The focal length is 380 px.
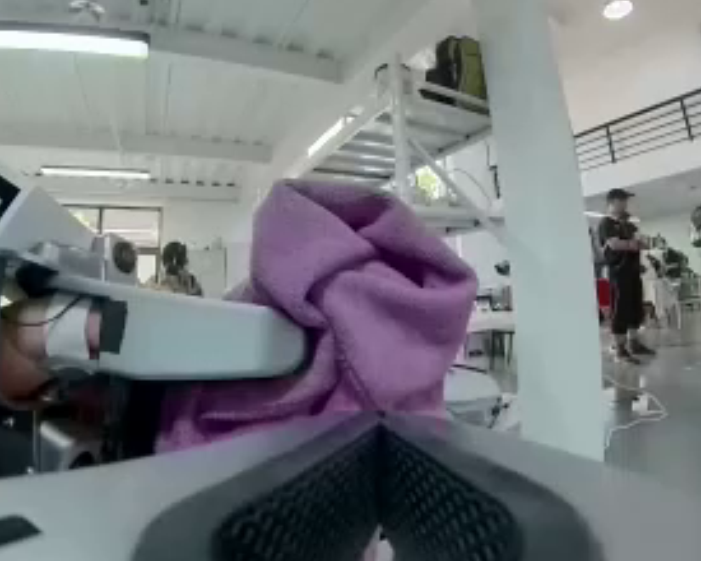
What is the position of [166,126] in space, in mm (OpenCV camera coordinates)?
(-1901, -1518, 3591)

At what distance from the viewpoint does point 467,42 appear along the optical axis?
1375mm

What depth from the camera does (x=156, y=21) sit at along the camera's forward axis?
2.030 metres

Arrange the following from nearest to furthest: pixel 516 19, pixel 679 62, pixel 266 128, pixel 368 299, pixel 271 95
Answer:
pixel 368 299 < pixel 516 19 < pixel 271 95 < pixel 266 128 < pixel 679 62

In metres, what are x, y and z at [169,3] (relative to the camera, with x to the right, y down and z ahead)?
(-1.132, -1.609, 1.881)

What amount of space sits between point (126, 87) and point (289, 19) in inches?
64.20

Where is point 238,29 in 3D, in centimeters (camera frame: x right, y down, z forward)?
(-77.6, -162.0, 219.5)

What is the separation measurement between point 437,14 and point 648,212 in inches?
258.71

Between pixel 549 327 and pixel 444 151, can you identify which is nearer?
pixel 549 327

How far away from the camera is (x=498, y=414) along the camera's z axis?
1.428m

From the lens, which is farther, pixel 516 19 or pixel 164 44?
pixel 164 44

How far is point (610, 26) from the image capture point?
513.7 centimetres

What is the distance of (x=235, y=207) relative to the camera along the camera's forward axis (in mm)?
5746

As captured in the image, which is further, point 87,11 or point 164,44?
point 164,44

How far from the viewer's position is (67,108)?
118.18 inches

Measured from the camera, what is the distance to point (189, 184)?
5492mm

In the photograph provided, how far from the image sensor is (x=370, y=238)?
0.161m

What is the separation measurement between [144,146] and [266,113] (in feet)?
4.748

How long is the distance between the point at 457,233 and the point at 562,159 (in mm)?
728

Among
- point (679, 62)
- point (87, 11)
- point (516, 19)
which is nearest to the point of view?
point (516, 19)

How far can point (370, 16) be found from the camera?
2113mm

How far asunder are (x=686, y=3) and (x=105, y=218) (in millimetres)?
9710

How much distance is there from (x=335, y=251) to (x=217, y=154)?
444.9 cm
